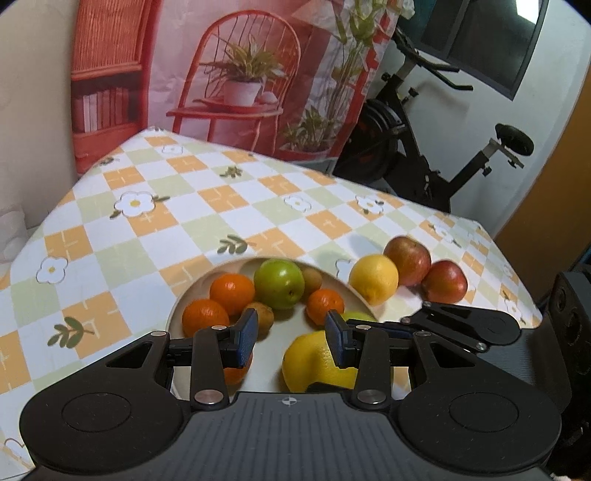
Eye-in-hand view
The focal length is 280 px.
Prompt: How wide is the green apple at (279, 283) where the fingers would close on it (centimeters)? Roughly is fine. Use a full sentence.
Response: From the image, the width of the green apple at (279, 283) is estimated at 5 centimeters.

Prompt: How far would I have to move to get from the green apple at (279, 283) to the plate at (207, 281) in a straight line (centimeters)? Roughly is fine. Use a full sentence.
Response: Taking depth into account, the green apple at (279, 283) and the plate at (207, 281) are 6 centimeters apart.

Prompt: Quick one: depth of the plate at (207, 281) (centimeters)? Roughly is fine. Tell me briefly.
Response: The plate at (207, 281) is at a depth of 24 centimeters.

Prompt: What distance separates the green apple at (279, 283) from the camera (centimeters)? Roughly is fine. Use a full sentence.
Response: Looking through the camera, the green apple at (279, 283) is about 24 centimeters away.

